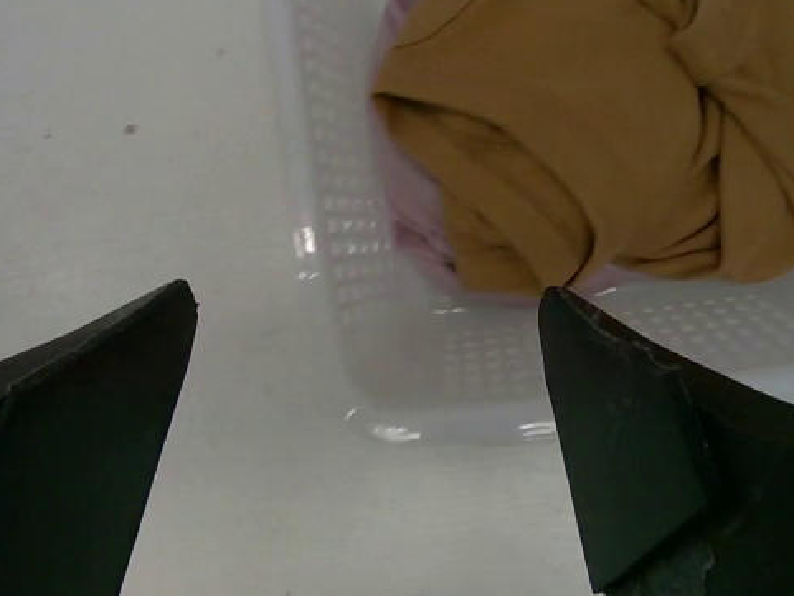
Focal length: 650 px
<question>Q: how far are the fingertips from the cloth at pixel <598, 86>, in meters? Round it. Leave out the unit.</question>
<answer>0.18</answer>
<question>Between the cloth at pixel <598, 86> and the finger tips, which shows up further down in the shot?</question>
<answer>the finger tips</answer>
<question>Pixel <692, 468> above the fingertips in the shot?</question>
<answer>no</answer>
